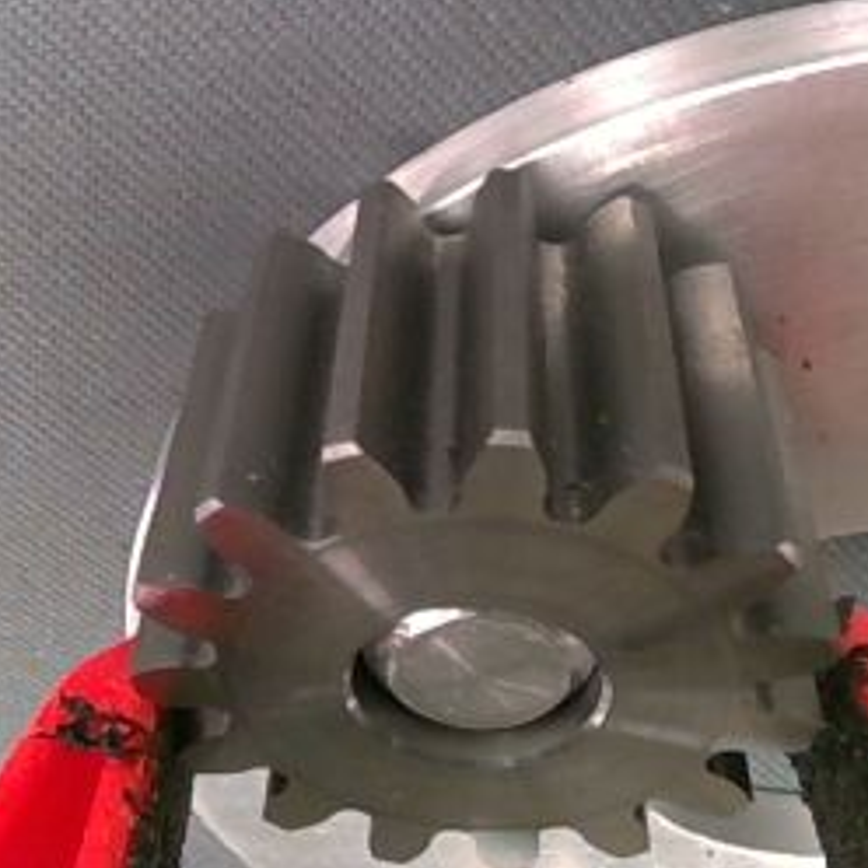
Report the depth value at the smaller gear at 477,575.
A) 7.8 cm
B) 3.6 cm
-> A
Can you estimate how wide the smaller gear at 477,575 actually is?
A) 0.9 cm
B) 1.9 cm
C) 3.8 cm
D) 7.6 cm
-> C
